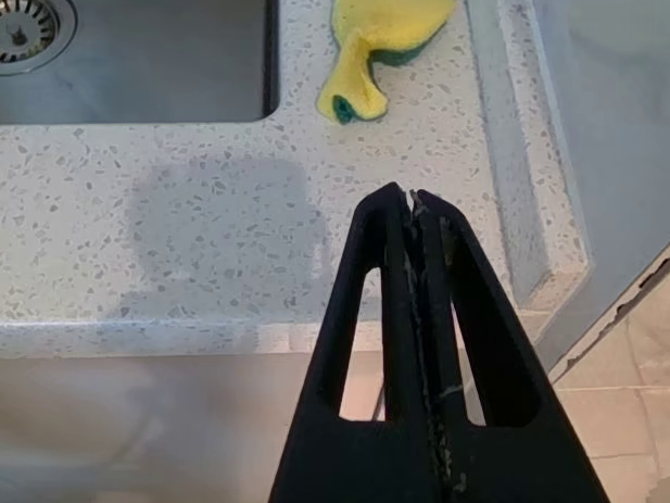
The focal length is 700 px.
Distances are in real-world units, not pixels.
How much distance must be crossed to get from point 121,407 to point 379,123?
0.645 ft

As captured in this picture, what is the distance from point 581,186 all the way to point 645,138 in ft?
0.149

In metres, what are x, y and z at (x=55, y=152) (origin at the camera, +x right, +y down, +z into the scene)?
(-0.123, -0.044, 0.309)

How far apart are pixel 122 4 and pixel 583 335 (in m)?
0.541

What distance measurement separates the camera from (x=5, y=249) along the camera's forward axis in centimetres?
28.7

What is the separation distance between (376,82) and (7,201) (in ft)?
0.568

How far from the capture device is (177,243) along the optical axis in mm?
290

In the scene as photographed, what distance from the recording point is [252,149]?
1.030 feet

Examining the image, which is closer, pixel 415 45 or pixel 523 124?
pixel 523 124

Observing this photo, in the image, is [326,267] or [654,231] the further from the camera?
[326,267]

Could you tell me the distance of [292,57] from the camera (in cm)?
34.2

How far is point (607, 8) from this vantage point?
23.7cm

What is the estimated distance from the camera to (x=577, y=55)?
26.1 centimetres

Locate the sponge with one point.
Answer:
(378, 26)

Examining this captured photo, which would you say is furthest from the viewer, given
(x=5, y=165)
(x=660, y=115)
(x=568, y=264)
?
(x=5, y=165)

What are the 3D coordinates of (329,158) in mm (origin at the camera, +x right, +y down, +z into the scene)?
(-2, -42, 314)

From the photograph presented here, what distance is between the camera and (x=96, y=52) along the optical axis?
0.616 m

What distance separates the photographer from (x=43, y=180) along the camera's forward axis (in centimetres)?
30.2
